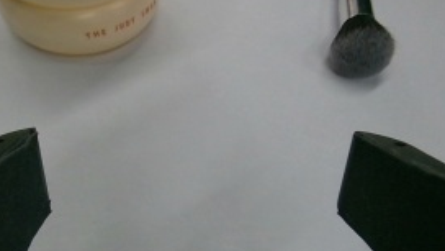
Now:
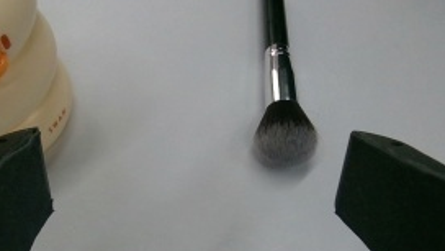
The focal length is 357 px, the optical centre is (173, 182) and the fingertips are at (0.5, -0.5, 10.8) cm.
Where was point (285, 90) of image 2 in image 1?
[361, 6]
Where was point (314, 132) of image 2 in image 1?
[393, 40]
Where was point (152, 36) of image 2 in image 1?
out of view
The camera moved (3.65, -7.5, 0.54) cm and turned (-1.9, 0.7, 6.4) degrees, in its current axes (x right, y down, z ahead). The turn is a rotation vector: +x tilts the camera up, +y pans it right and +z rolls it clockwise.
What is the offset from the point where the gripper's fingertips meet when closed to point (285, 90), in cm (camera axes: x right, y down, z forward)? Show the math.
In image 1: (361, 6)
Lens distortion: small
Corrected for the turn = (361, 6) rotated by (1.9, -0.7, -6.4) degrees = (337, -28)
Parallax in y = -28 − 90 = -118 px
Pixels from centre = -28 − 182 = -210 px
Depth = (focal length × move down − pixels from centre × move ahead) ÷ parallax = (357 × (-7.5) − (-210) × 0.54) ÷ (-118) = (-2677.5 − (-113.4)) ÷ (-118) = -2564.1 ÷ (-118) = 21.7 cm
Right of the camera = (x − centre x) × depth ÷ focal length = (285 − 173) × 21.7 ÷ 357 = 6.8 cm
Down from the camera = (y − centre y) × depth ÷ focal length = (90 − 182) × 21.7 ÷ 357 = -5.6 cm
From the fingertips = (right, down, depth) − fingertips = (6.8, -5.6, 21.7) − (0.5, -0.5, 10.8) = (6.3, -5.1, 10.9) cm
Would closing now pinch that exact spot? no
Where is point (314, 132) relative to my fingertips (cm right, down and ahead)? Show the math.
In image 1: (393, 40)
Lens distortion: small
Corrected for the turn = (393, 40) rotated by (1.9, -0.7, -6.4) degrees = (372, 3)
Parallax in y = 3 − 132 = -129 px
Pixels from centre = 3 − 182 = -179 px
Depth = (focal length × move down − pixels from centre × move ahead) ÷ parallax = (357 × (-7.5) − (-179) × 0.54) ÷ (-129) = (-2677.5 − (-96.66)) ÷ (-129) = -2580.84 ÷ (-129) = 20.0 cm
Right of the camera = (x − centre x) × depth ÷ focal length = (314 − 173) × 20.0 ÷ 357 = 7.9 cm
Down from the camera = (y − centre y) × depth ÷ focal length = (132 − 182) × 20.0 ÷ 357 = -2.8 cm
From the fingertips = (right, down, depth) − fingertips = (7.9, -2.8, 20.0) − (0.5, -0.5, 10.8) = (7.4, -2.3, 9.2) cm
Would closing now pinch that exact spot? no
